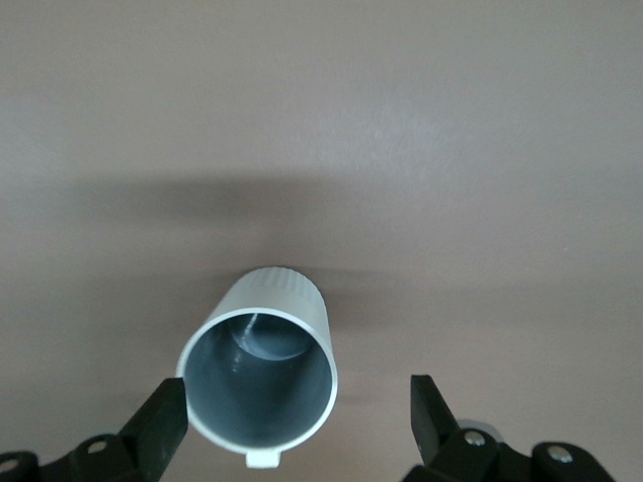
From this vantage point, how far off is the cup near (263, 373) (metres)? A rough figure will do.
Around 0.28 metres.

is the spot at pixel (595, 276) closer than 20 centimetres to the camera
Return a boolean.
false

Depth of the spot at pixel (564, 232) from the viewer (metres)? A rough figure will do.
Roughly 0.28 metres.

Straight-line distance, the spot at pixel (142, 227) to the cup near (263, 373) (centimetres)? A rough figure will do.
Looks like 14 centimetres.

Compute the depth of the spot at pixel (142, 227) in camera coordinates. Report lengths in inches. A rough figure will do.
That's 11 inches.

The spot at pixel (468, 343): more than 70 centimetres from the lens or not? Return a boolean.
false

